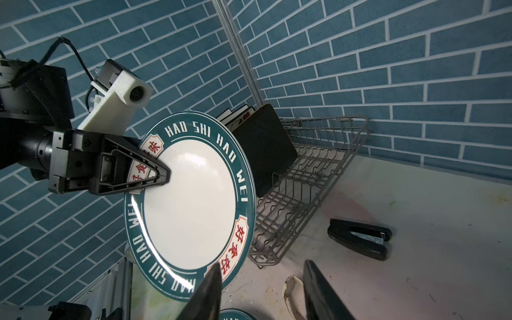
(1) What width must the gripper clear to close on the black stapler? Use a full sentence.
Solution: The real-world width of the black stapler is close to 5.0 cm.
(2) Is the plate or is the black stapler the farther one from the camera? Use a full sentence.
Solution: Of the pair the plate and the black stapler, the one farther out is the black stapler.
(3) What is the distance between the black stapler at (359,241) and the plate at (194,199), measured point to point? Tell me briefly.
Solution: The black stapler and the plate are 29.8 cm apart.
